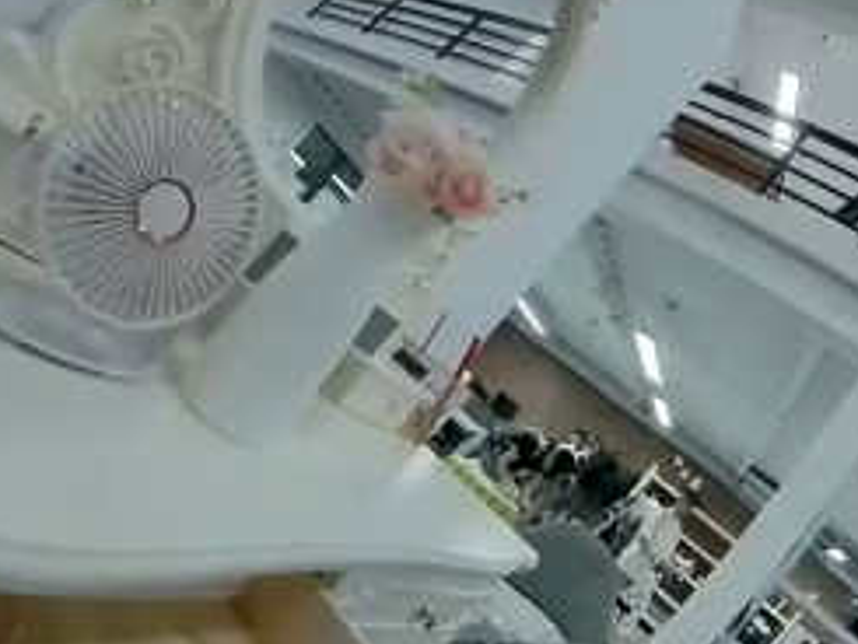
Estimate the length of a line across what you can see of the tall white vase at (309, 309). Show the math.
Actual span ≈ 7.9 cm
Edge pixels: (270, 278), (350, 341)
Span in pixels = √((350 − 270)² + (341 − 278)²) = 102 px
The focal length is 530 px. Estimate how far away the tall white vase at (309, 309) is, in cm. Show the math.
Distance from the camera = focal length × actual span ÷ span in pixels = 530 × 7.9 ÷ 102 = 41.0 cm
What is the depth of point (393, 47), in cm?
473.4
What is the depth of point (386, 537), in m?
0.47
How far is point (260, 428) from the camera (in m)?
0.40
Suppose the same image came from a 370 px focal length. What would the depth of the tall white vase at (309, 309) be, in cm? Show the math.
Distance from the camera = focal length × actual span ÷ span in pixels = 370 × 7.9 ÷ 102 = 28.7 cm
